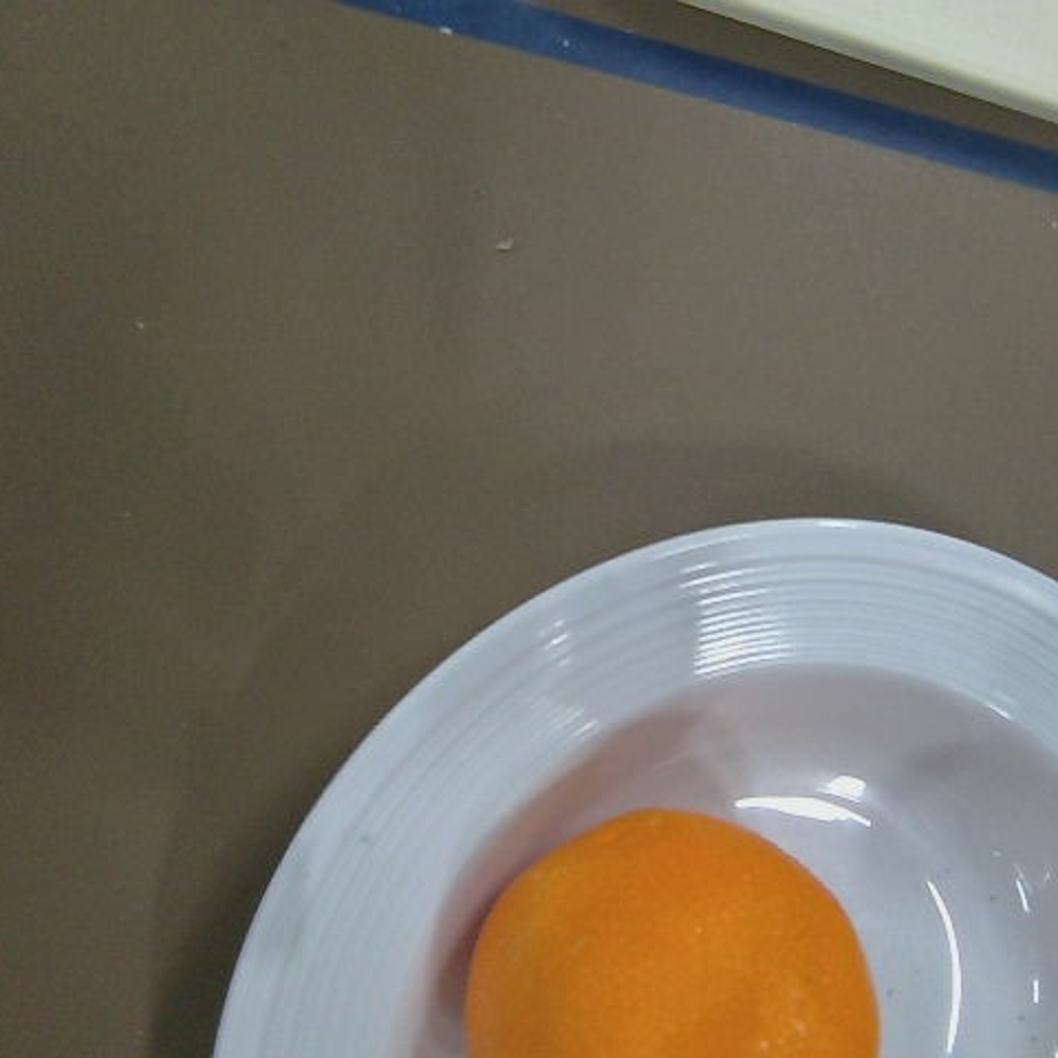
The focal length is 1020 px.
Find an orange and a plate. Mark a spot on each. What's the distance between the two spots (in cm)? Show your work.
Orange: pixel (673, 948), depth ≈ 17.3 cm
Plate: pixel (609, 662), depth ≈ 19.1 cm
Gap across the image ≈ 4.8 cm
Depth gap = 19.1 - 17.3 = 1.8 cm
Total distance = √(gap across the image² + depth gap²) = √(4.8² + 1.8²) = 5.1 cm
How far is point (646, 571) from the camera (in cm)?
19.2
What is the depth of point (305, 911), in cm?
17.6
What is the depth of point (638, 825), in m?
0.194
